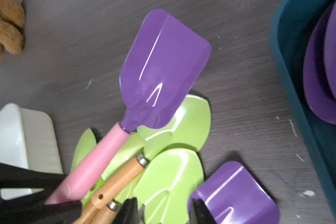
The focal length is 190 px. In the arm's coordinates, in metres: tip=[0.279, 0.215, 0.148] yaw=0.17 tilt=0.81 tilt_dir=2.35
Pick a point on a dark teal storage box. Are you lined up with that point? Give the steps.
Dark teal storage box: at (287, 75)
Spot straight below the gripper: (227, 171)
Offset right in the image ≈ 0.058 m
Offset up in the image ≈ 0.073 m
Image right, in the arm's axes = (cos(yaw), sin(yaw)) = (cos(0.17), sin(0.17)) = (0.986, 0.169)
Image up, in the arm's axes = (-sin(yaw), cos(yaw)) = (-0.169, 0.986)
Move = offset right × image right + offset up × image up = 0.058 × (0.986, 0.169) + 0.073 × (-0.169, 0.986) = (0.045, 0.082) m
Target = tip + move = (0.279, 0.215) + (0.045, 0.082) = (0.324, 0.297) m
Distance to move = √(0.045² + 0.082²) = 0.094 m
Lined up (within 0.02 m)? 0.094 ≥ 0.02, so no
